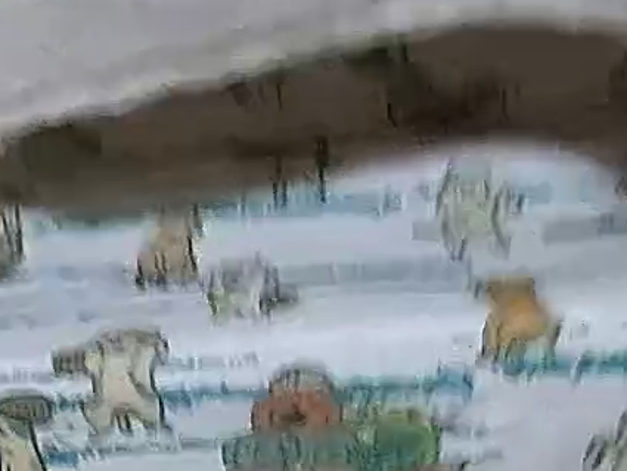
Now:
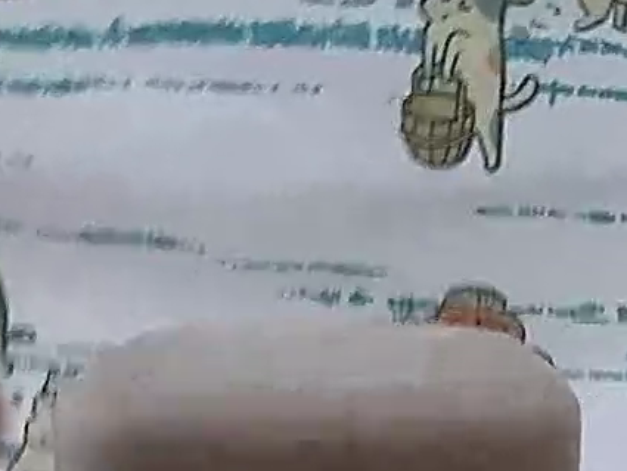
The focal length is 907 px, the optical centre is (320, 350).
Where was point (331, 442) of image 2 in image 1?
out of view
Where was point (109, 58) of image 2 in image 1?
out of view
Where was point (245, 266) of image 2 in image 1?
out of view
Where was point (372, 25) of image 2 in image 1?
out of view
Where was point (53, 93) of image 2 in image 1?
out of view
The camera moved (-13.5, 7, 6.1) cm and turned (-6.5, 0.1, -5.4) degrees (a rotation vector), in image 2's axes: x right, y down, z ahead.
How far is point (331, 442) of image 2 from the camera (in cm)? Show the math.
Same point in image 1: out of view, so can't triangulate
Estimated depth ≈ 9.6 cm
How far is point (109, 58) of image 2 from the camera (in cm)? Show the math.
Same point in image 1: out of view, so can't triangulate
Estimated depth ≈ 22.2 cm
